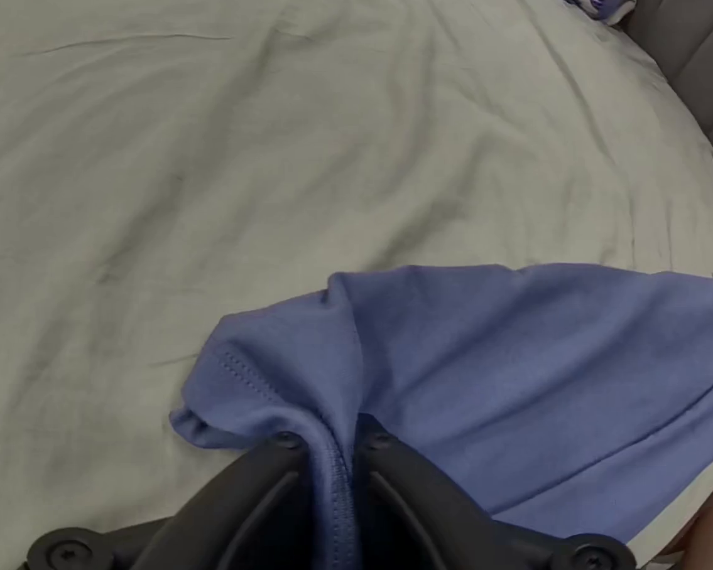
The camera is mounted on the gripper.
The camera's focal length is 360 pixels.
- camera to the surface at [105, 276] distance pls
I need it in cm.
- 11.4 cm
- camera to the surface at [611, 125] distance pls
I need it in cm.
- 28.6 cm
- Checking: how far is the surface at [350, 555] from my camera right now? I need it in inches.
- 3.3 in
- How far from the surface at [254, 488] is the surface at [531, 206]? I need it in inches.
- 7.7 in
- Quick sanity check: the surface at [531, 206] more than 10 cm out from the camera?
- yes
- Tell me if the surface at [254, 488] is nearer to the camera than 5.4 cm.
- no
